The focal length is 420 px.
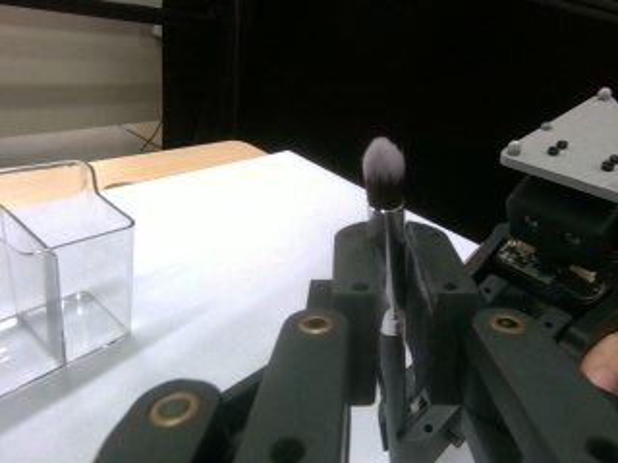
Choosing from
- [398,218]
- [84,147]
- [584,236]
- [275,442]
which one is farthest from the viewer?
[84,147]

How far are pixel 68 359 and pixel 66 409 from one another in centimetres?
3.1

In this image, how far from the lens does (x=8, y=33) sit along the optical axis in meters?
1.26

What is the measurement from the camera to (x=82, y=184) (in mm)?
262

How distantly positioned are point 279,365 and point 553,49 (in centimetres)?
96.0

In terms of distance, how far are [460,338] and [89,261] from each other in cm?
21.3

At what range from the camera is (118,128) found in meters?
1.93

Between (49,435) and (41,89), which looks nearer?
(49,435)

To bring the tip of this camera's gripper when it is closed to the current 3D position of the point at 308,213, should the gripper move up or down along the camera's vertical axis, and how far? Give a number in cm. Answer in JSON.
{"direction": "up", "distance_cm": 2.9}

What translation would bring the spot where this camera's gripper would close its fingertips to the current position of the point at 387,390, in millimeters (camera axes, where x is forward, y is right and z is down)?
(22, 5, 44)

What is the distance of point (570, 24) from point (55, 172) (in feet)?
2.97

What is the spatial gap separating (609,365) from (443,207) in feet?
3.04

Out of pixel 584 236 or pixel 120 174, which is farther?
pixel 120 174

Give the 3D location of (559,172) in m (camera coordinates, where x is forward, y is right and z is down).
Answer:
(0.149, 0.094, -0.022)

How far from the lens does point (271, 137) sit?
4.636 feet

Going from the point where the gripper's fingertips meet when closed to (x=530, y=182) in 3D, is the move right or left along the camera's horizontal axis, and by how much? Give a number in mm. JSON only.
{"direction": "right", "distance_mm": 74}

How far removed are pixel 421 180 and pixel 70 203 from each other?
0.92 metres

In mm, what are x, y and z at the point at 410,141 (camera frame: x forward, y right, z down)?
(1057, 262, -231)

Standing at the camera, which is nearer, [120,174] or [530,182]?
[530,182]

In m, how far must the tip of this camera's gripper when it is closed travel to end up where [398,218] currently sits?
0.02

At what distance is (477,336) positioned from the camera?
6.6 cm

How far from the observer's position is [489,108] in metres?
0.90

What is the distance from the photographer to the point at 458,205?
3.329 feet

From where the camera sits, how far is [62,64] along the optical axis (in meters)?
1.40

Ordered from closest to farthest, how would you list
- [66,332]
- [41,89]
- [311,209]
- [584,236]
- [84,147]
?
[584,236] → [66,332] → [311,209] → [41,89] → [84,147]

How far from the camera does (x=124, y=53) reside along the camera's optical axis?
1543 millimetres

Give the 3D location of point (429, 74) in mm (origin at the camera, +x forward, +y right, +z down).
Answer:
(977, 290, -377)
